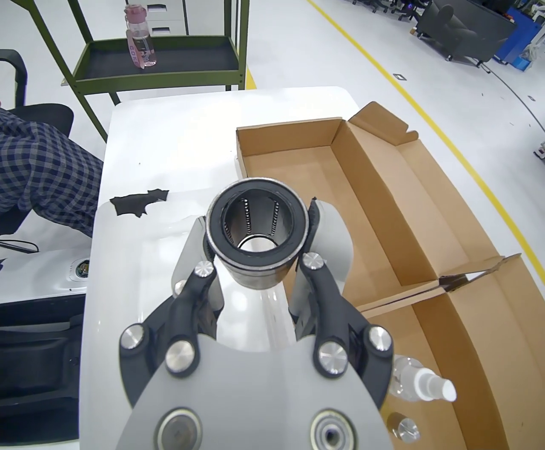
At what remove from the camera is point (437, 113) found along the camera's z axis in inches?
62.77

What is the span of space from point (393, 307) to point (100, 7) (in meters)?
3.72

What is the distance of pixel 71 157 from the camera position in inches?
16.57

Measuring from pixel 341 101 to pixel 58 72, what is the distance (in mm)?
2162

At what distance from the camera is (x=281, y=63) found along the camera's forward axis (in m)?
1.75

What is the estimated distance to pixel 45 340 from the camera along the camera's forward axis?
0.48 meters

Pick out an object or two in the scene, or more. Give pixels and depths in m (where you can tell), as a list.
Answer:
- black-rimmed metal linear bearing (256, 239)
- green cart (193, 59): 0.895 m

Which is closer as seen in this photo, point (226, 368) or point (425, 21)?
point (226, 368)

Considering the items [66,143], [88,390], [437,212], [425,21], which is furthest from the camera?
[425,21]

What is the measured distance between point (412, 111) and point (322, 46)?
1.14 meters

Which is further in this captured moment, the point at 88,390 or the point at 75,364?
the point at 75,364

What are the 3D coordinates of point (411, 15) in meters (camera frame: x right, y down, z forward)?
(2.315, -3.146, 2.819)

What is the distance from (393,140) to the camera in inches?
18.17

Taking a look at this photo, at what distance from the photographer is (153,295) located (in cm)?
28.3

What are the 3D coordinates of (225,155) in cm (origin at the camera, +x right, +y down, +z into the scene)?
(-7.9, -12.1, 41.0)

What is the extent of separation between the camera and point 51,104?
60.6cm

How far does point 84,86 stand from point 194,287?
3.344 ft

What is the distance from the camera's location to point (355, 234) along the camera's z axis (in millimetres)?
343
